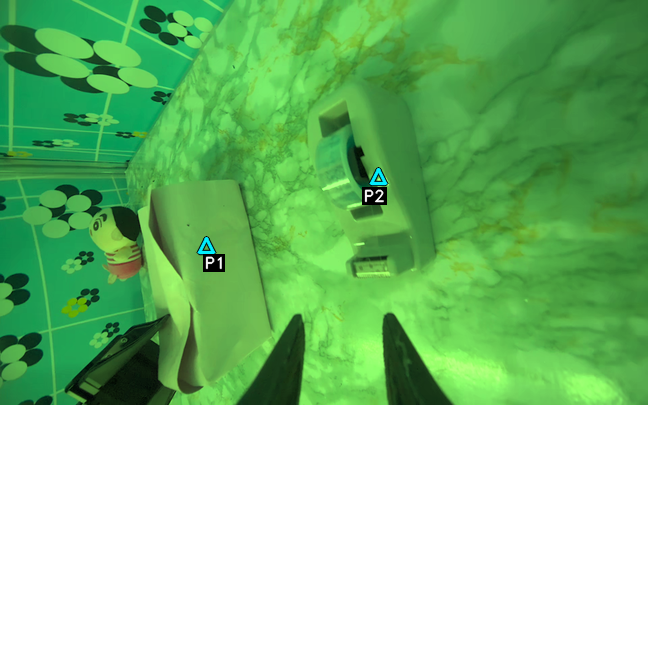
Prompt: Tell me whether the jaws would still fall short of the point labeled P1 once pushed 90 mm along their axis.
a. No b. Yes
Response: b

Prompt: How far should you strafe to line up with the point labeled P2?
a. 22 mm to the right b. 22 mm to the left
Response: a

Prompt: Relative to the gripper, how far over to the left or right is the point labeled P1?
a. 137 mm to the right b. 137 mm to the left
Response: b

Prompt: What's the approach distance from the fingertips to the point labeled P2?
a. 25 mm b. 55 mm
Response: b

